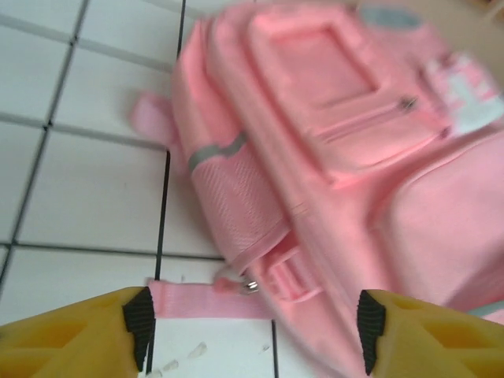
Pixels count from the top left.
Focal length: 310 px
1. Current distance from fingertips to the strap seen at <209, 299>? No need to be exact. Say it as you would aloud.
one hundred sixty-nine millimetres
